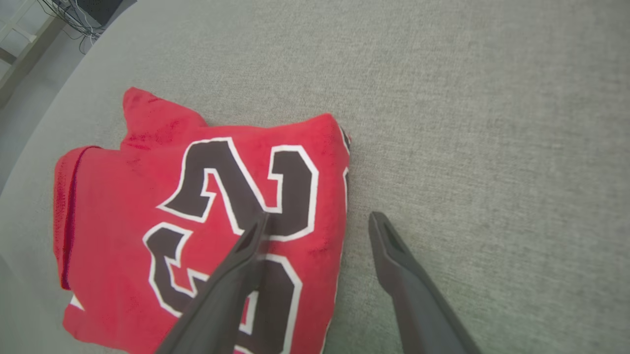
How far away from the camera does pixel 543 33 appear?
0.12 metres

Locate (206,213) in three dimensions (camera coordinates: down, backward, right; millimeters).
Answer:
(8, -115, -50)

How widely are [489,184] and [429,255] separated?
0.04 meters

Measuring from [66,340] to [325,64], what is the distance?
275mm

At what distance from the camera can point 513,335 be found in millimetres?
85

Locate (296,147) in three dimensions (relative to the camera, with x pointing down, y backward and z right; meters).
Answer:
(-0.020, -0.100, -0.007)

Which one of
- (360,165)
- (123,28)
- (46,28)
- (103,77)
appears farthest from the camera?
(46,28)

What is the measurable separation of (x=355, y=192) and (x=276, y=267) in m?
0.05

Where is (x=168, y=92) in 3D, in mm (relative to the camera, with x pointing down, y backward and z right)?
(-95, -219, -132)

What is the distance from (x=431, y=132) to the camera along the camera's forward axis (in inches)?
4.67

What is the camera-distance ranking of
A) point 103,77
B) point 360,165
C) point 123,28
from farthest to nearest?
point 123,28
point 103,77
point 360,165

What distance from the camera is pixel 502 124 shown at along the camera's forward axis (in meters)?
0.11

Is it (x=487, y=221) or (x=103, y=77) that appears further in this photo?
(x=103, y=77)

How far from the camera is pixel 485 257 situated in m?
0.09

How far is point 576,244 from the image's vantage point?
0.279ft

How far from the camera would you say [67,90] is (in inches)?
13.80

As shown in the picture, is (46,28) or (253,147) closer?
(253,147)

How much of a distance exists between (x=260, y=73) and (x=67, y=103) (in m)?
0.33

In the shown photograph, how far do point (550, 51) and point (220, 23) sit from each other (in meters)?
0.27

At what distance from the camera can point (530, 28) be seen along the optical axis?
0.12 meters

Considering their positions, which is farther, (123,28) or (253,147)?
(123,28)

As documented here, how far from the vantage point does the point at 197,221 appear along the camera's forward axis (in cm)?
11.6
